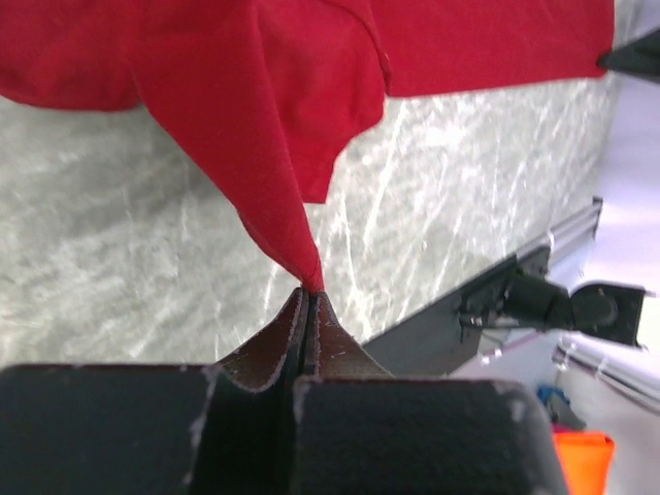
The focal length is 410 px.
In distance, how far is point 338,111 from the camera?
10.35 inches

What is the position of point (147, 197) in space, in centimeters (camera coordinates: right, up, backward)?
(-9.4, 2.8, -21.0)

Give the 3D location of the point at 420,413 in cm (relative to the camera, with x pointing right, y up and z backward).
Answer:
(0.7, -1.3, -3.2)

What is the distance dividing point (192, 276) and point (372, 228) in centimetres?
15.0

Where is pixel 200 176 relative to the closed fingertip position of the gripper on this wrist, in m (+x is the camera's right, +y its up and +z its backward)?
(-0.065, 0.058, -0.075)

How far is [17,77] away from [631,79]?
70.3 cm

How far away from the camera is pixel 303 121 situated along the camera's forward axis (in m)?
0.248

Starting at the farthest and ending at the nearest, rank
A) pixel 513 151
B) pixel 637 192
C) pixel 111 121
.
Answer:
pixel 637 192
pixel 513 151
pixel 111 121

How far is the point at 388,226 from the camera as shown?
1.116 feet

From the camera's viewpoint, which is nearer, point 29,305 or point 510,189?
point 29,305

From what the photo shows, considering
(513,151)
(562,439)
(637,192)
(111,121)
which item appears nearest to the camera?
(111,121)

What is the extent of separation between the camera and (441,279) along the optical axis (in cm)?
42.3

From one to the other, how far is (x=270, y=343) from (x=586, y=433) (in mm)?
798

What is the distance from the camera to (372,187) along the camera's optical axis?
31.3 cm

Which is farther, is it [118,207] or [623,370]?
[623,370]

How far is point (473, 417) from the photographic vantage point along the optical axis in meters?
0.031

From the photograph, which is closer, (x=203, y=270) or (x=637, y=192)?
(x=203, y=270)

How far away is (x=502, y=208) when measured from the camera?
459 mm

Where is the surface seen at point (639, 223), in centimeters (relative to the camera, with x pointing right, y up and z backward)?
(49.7, 4.3, -63.7)

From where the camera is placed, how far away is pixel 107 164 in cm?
19.3

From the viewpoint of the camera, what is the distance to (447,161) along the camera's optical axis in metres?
0.363

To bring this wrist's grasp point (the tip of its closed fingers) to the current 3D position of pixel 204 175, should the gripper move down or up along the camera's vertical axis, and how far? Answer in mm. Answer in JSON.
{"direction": "up", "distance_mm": 59}

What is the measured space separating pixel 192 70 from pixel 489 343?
0.501 m

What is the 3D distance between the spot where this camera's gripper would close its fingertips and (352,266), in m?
0.180

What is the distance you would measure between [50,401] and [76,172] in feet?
0.614

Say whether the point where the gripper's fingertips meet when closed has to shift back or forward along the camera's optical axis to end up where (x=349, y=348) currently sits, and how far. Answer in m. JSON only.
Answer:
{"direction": "back", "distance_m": 0.059}

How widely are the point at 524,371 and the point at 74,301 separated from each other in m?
0.711
